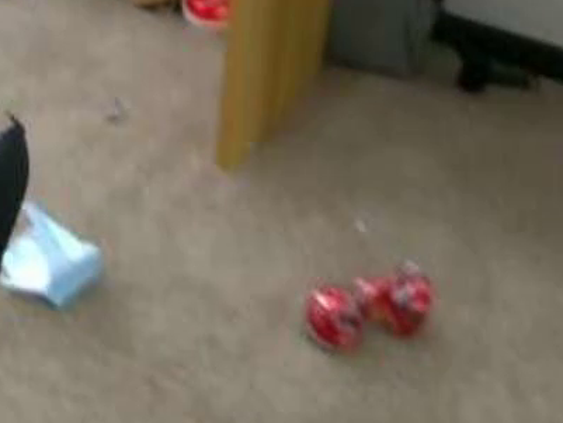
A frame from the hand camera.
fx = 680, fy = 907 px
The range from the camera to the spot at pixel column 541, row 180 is 1014 mm.
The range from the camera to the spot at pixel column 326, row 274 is 766 mm.
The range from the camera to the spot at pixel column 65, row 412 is 572 mm.
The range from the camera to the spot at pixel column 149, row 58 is 1116 mm.
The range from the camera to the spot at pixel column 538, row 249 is 878 mm.
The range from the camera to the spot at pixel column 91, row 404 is 581 mm.
